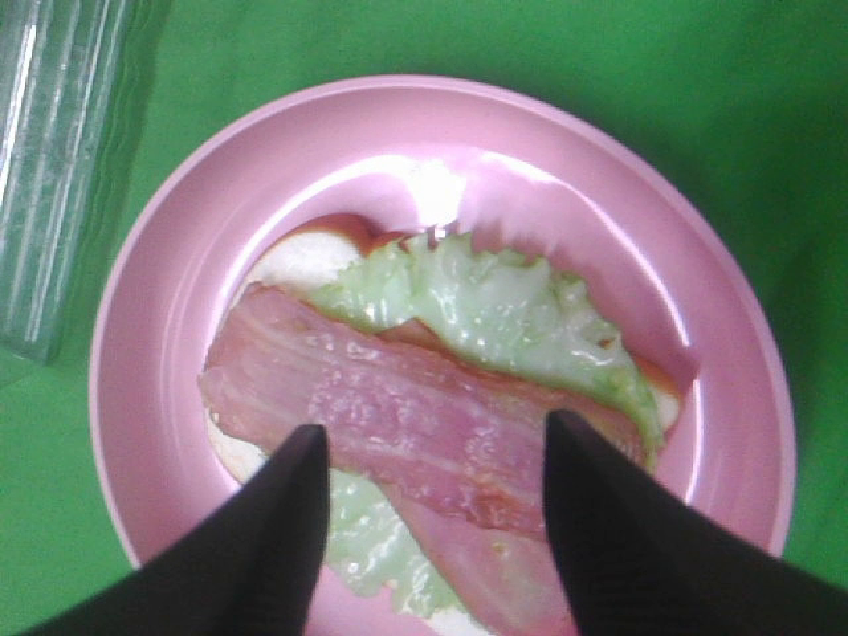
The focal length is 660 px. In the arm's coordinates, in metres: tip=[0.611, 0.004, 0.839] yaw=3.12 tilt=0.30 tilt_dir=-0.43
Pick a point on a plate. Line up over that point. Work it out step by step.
Plate: pixel (404, 151)
Going straight down, the gripper lands at: (488, 346)
Offset right in the image ~ -0.031 m
Offset up in the image ~ 0.052 m
Image right, in the arm's axes = (cos(yaw), sin(yaw)) = (cos(3.12), sin(3.12)) = (-1.000, 0.022)
Image up, in the arm's axes = (-sin(yaw), cos(yaw)) = (-0.022, -1.000)
Move = offset right * image right + offset up * image up = -0.031 * (-1.000, 0.022) + 0.052 * (-0.022, -1.000) = (0.030, -0.053) m
New position = tip + move = (0.611, 0.004) + (0.030, -0.053) = (0.641, -0.049) m
Distance to move = sqrt(0.030**2 + (-0.053)**2) = 0.061 m
Lined up to begin with (within 0.02 m)? 0.061 >= 0.02, so no
